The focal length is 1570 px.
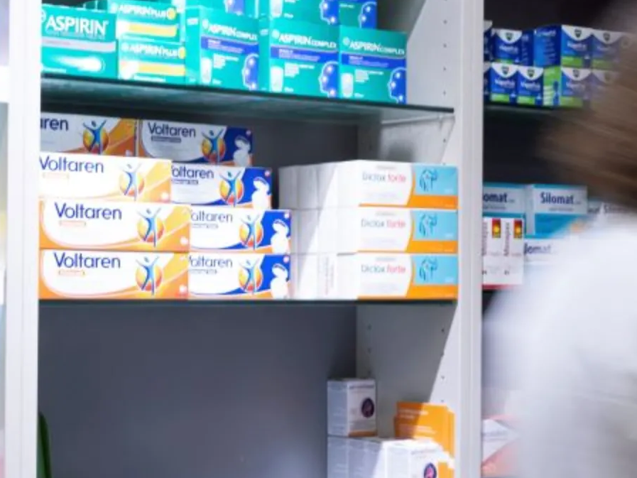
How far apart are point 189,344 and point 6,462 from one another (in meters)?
0.83

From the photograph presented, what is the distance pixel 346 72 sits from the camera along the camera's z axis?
3424 mm

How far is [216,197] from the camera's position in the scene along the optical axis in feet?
10.6

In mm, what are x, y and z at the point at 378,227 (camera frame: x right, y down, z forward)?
(127, -24, 3319)

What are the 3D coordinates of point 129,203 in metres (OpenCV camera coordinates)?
(-0.36, -0.07, 3.01)

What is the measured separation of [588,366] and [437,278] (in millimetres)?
1603

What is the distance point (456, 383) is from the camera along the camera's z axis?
3.44 m

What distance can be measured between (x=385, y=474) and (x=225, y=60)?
0.98m

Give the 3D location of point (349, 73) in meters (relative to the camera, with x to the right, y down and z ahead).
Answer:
(0.07, -0.36, 3.43)

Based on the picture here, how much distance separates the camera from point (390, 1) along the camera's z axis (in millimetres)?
3695

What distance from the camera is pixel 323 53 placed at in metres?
3.36

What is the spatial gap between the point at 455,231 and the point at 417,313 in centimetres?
24

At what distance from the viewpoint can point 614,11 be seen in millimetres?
4269

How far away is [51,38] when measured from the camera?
3.01 metres

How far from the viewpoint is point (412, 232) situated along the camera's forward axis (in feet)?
11.1

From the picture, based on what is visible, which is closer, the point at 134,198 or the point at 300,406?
the point at 134,198

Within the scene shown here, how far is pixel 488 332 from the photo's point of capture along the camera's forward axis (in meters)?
3.69

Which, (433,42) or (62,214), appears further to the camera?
(433,42)

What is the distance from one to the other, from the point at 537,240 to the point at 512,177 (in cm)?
41

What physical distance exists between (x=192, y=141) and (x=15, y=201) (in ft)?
1.84

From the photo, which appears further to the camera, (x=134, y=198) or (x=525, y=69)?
(x=525, y=69)
